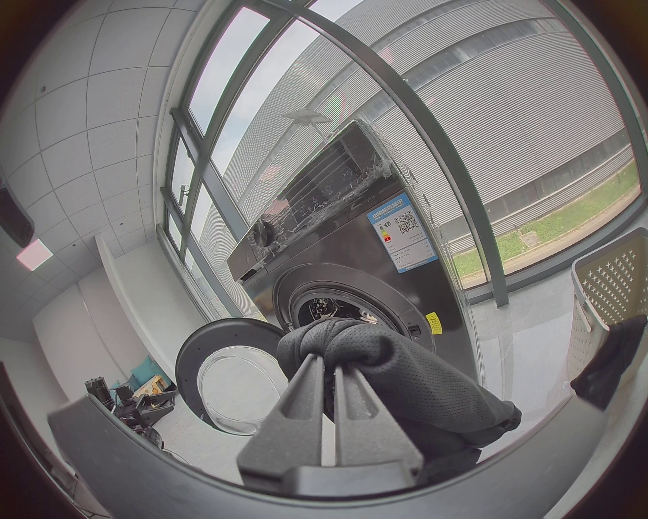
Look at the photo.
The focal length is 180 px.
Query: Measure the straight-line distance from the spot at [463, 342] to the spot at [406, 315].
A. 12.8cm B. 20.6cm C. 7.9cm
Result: A
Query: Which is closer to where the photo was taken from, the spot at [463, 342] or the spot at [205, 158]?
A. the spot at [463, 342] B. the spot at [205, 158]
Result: A
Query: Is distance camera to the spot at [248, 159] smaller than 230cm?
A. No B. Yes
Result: B
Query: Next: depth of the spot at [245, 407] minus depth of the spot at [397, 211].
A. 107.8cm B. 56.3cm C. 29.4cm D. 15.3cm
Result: D
